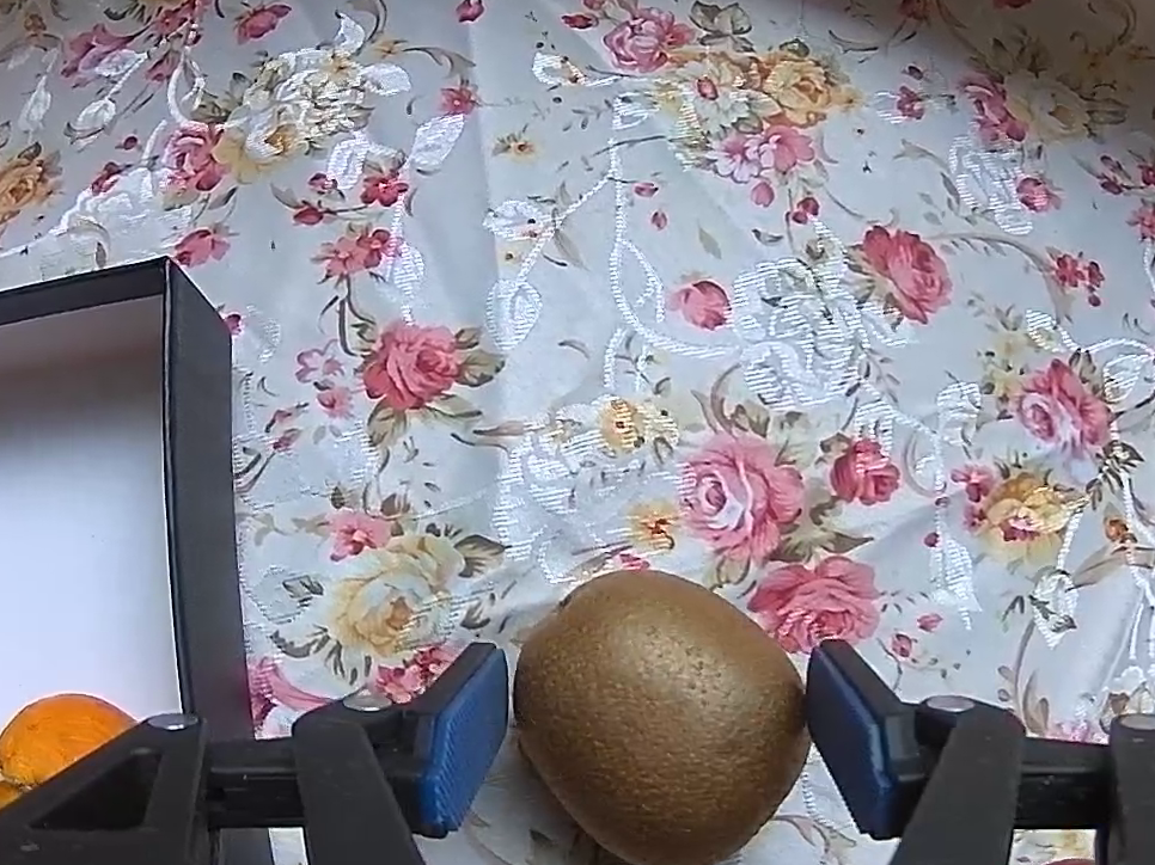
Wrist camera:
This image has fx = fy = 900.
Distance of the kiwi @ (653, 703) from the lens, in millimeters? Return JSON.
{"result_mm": 135}

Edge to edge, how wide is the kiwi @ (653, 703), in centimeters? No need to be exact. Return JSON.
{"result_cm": 5}

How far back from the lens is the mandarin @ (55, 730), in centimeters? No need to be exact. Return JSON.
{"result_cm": 14}

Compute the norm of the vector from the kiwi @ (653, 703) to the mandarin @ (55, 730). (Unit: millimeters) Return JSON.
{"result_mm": 115}

